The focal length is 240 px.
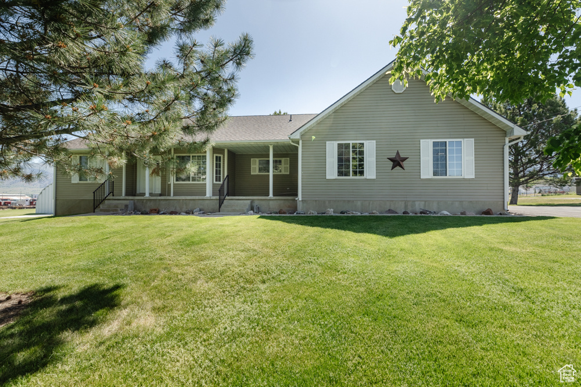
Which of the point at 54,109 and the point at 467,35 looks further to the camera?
the point at 467,35

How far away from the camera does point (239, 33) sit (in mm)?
4668

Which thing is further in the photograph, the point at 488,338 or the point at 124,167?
the point at 124,167

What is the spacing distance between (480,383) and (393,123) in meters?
9.52

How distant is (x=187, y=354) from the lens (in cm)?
219

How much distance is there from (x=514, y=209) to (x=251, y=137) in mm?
14585

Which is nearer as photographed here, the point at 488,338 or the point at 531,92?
the point at 488,338

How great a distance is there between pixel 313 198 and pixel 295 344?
8.14m

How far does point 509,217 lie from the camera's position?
845cm

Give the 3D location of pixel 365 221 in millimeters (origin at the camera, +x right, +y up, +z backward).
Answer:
(2277, -868, -7402)

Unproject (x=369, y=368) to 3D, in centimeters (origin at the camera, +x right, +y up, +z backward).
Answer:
(64, -142, -197)

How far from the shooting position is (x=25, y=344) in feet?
7.74

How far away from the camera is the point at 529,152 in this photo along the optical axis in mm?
20562

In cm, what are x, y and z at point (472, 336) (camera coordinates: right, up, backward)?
(171, -134, -228)

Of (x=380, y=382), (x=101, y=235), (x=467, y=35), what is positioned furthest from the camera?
(x=101, y=235)

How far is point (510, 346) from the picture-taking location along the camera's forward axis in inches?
84.4

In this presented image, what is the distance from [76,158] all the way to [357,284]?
5.16 metres

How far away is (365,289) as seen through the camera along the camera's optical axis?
320 cm

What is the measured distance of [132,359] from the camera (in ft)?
7.10

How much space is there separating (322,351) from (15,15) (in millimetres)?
4788

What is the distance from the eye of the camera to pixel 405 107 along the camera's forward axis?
980 cm

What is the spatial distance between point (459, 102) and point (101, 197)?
17075mm

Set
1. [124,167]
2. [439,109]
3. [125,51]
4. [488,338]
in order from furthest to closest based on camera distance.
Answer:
[124,167], [439,109], [125,51], [488,338]
